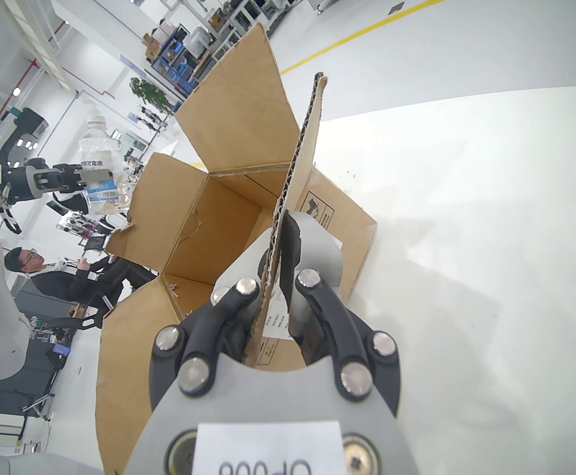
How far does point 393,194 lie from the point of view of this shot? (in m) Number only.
0.334
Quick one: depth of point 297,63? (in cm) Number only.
252.7
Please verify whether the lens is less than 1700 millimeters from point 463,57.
Yes
